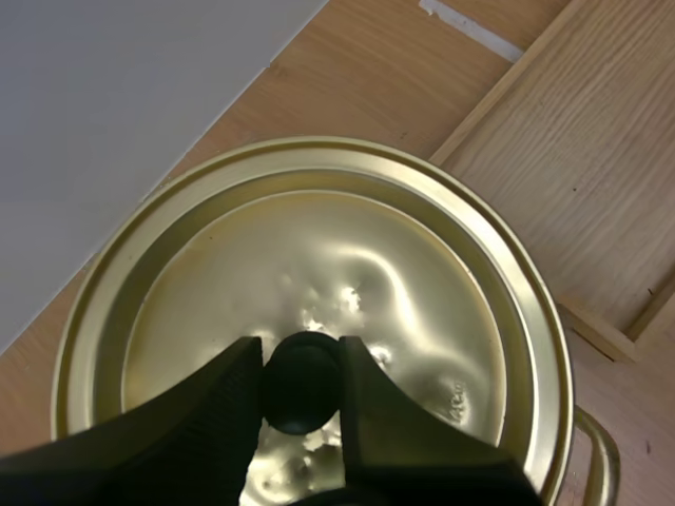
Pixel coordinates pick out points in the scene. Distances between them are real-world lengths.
how far the spot at pixel (209, 354) from the spot at pixel (166, 115)
A rough figure will do. Reply in plain English.
=> The straight-line distance between the spot at pixel (209, 354) and the spot at pixel (166, 115) is 23 cm.
how far the spot at pixel (132, 156) from the spot at pixel (324, 370)
A rough figure will do. Reply in plain English.
=> The straight-line distance between the spot at pixel (132, 156) and the spot at pixel (324, 370) is 26 cm.
how far the spot at pixel (26, 182) from the spot at pixel (68, 277)
A rough figure will do. Reply in plain English.
=> The straight-line distance between the spot at pixel (26, 182) and the spot at pixel (68, 277) is 9 cm.
What's the range from the camera to the spot at pixel (68, 277)? A rough figure will do. Reply in plain English.
=> In camera coordinates, the spot at pixel (68, 277) has a depth of 29 cm.
Compare the depth of the spot at pixel (166, 115) and the spot at pixel (324, 370); which is closer to the camera? Reply in plain English.
=> Comparing the spot at pixel (166, 115) with the spot at pixel (324, 370), the nearer to the camera is the spot at pixel (324, 370).
